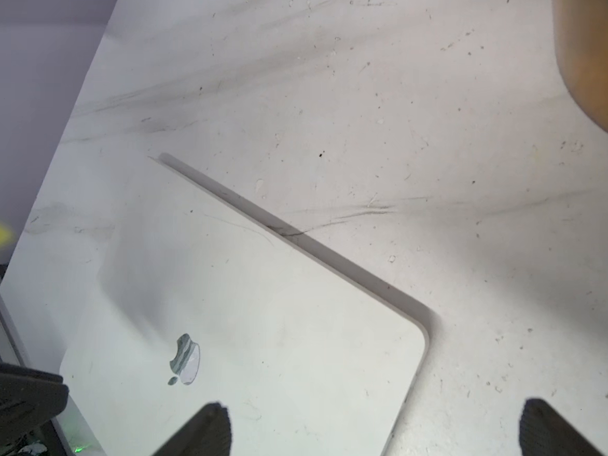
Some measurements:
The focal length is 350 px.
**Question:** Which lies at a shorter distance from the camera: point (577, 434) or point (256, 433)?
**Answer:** Point (577, 434).

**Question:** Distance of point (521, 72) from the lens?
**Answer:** 17.1 cm.

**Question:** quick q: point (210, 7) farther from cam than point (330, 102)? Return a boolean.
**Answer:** True

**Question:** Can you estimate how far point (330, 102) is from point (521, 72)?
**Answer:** 12.3 cm.

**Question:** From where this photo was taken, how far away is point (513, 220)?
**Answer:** 16.4 cm.

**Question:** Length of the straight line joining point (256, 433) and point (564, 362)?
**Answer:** 18.8 cm.

